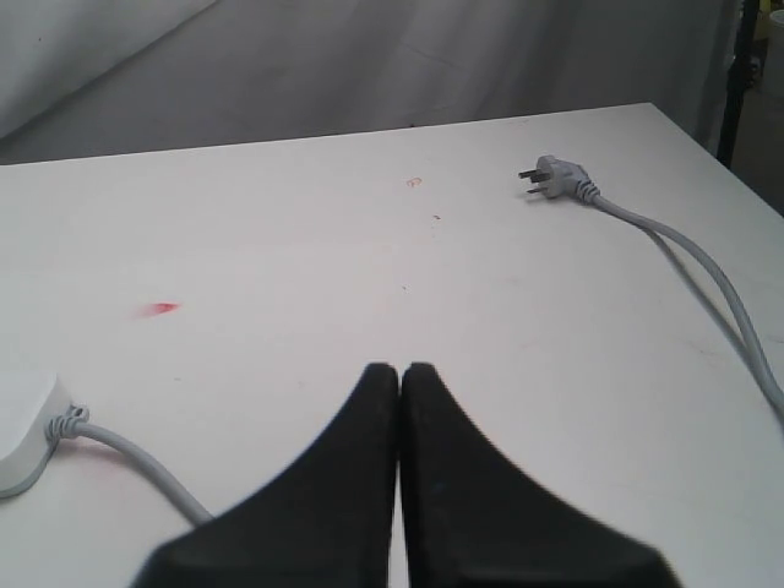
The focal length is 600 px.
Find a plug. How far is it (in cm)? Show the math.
Location: (559, 178)
Opposite edges: (528, 171), (598, 190)
Apparent span = √((598 - 528)² + (190 - 171)²) = 73 px
Real span ≈ 5.9 cm
Distance = focal length · real span / apparent span = 600 · 5.9 / 73 = 48.5 cm
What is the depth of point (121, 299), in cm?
44.7
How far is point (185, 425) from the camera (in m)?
0.342
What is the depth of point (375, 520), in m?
0.064
